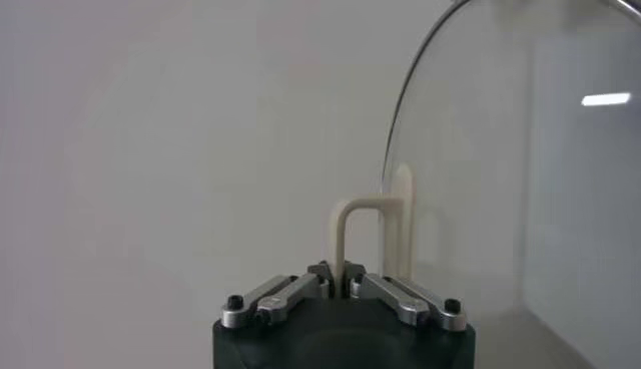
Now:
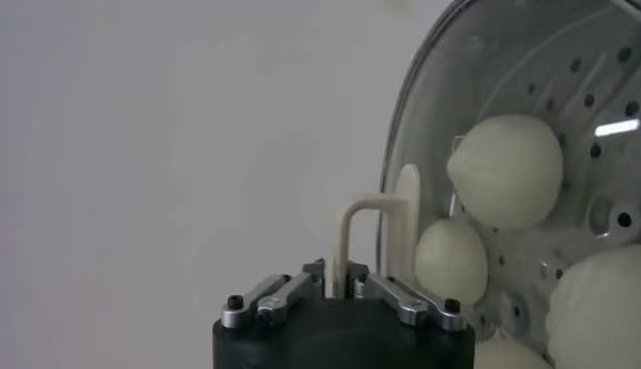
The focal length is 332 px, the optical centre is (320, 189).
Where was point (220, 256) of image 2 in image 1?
[288, 46]
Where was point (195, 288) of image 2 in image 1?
[268, 78]
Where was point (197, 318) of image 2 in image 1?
[273, 105]
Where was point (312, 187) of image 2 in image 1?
out of view
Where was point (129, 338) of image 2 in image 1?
[217, 127]
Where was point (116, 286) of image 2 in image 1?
[201, 82]
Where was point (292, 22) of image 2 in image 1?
out of view
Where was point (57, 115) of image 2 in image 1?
out of view
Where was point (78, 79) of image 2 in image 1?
out of view
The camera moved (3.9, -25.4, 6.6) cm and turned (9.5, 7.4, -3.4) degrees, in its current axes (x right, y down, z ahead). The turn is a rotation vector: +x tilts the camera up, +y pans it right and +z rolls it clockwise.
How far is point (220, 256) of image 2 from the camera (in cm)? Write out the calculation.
In image 1: (288, 46)
Lens distortion: small
Corrected for the turn = (288, 46) rotated by (-9.5, -7.4, 3.4) degrees = (254, 103)
Shift in y = 103 - 256 = -153 px
Pixels from centre = 103 - 189 = -86 px
Depth = (focal length * move down - pixels from centre * move ahead) / shift = (332 * (-25.4) - (-86) * 6.6) / (-153) = (-8432.8 - (-567.6)) / (-153) = -7865.2 / (-153) = 51.4 cm
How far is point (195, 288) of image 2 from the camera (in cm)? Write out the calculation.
In image 1: (268, 78)
Lens distortion: small
Corrected for the turn = (268, 78) rotated by (-9.5, -7.4, 3.4) degrees = (231, 130)
Shift in y = 130 - 288 = -158 px
Pixels from centre = 130 - 189 = -59 px
Depth = (focal length * move down - pixels from centre * move ahead) / shift = (332 * (-25.4) - (-59) * 6.6) / (-158) = (-8432.8 - (-389.4)) / (-158) = -8043.4 / (-158) = 50.9 cm
